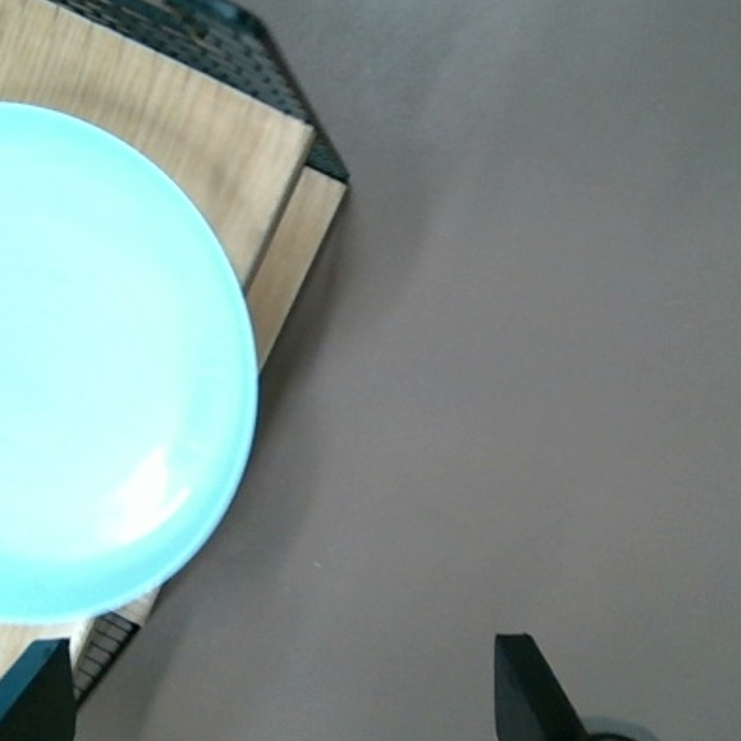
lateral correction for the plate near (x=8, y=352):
left 0.107 m
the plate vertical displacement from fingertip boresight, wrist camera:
up 0.059 m
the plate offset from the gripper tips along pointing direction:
0.112 m
